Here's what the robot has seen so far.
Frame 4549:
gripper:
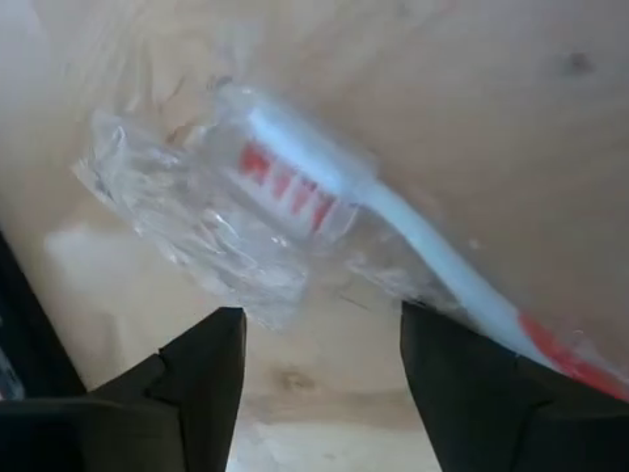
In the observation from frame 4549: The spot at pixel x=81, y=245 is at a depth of 181 millimetres.
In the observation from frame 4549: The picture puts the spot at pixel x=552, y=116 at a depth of 82 millimetres.
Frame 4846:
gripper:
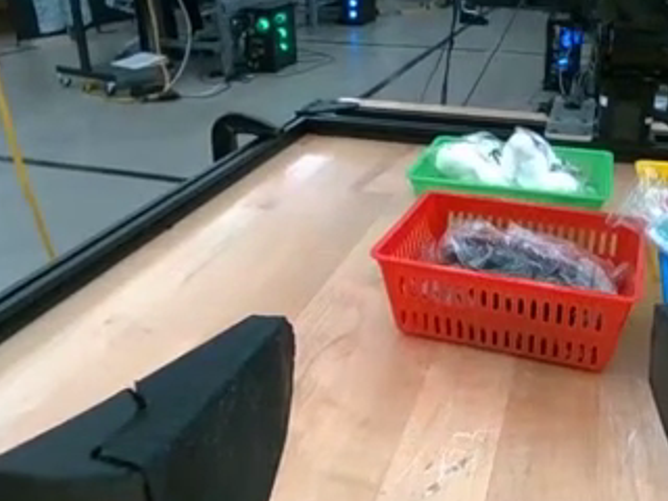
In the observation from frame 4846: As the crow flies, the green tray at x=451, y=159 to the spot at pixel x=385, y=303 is 140 millimetres.
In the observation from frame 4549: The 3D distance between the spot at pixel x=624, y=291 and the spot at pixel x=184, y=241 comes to 122 millimetres.
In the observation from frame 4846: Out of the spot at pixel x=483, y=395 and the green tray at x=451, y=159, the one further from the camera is the green tray at x=451, y=159.
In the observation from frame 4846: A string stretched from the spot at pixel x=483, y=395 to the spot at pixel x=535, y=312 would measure 53 millimetres.
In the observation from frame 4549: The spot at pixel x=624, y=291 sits 87 millimetres from the camera.
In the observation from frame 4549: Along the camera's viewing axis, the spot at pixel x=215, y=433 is 75 millimetres out.
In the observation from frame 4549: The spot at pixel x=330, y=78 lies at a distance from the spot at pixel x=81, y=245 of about 140 millimetres.
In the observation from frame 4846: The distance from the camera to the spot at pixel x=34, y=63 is 5083 millimetres.
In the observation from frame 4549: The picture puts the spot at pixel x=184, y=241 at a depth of 146 millimetres.
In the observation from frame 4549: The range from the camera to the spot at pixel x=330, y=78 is 100 millimetres.
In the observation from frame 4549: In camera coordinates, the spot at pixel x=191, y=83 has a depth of 120 millimetres.
